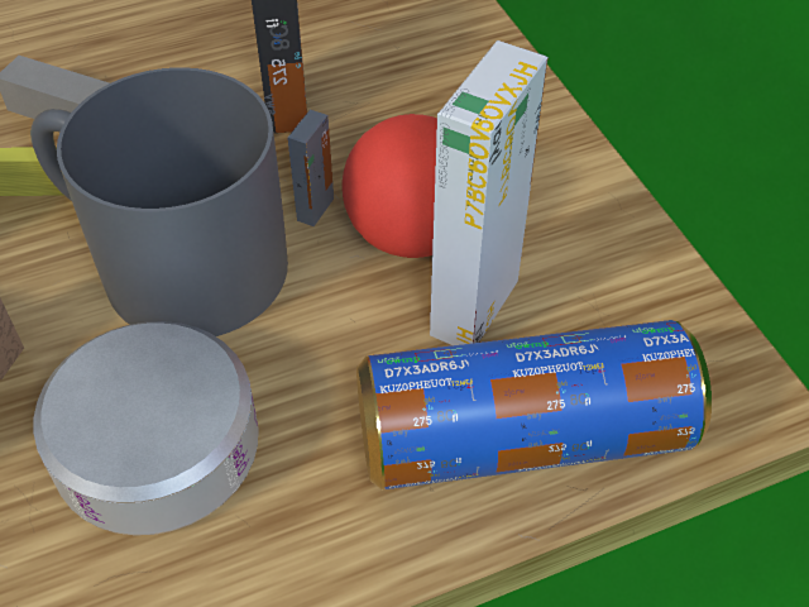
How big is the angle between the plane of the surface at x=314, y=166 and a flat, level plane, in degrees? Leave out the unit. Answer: 89
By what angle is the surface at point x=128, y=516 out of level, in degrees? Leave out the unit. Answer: 90
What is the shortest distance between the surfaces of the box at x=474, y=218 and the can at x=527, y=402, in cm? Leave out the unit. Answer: 1.9
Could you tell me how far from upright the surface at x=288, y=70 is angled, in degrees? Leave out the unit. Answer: 0
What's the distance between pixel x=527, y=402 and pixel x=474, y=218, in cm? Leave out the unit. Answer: 7.3
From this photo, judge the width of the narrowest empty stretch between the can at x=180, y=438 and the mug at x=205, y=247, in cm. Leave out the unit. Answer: 1.2
